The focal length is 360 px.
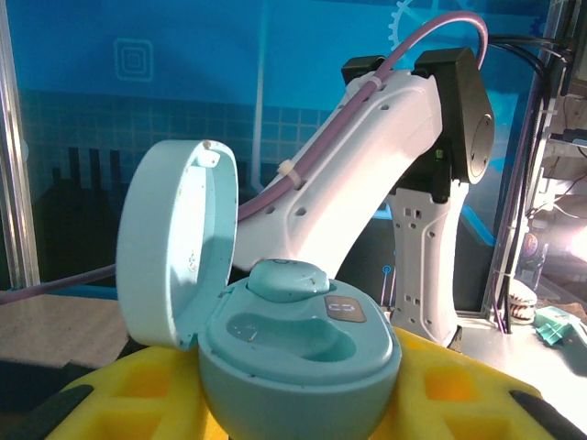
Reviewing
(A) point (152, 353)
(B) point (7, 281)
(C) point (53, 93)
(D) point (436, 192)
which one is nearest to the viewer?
(A) point (152, 353)

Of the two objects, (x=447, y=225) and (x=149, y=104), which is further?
(x=149, y=104)

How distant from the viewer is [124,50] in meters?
0.675

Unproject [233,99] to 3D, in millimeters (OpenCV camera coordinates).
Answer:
(-117, -233, 692)

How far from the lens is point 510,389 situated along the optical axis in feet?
0.201

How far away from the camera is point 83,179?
74.1 cm

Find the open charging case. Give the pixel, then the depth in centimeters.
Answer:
(303, 367), 5.6 centimeters

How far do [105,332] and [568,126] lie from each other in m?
0.918

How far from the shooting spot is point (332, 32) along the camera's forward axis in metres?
0.656

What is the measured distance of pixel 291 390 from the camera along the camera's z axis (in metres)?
0.053

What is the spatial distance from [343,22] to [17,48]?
622mm

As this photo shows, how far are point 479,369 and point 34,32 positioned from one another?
2.913ft

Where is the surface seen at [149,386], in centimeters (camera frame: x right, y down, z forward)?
(-2.7, 3.1, 6.6)

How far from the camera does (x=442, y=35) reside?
649mm

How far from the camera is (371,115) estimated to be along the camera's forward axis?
0.227 metres

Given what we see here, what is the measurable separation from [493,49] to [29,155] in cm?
93.6

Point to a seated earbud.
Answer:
(286,278)

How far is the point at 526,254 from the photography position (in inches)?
35.08

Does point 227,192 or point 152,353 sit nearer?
point 152,353
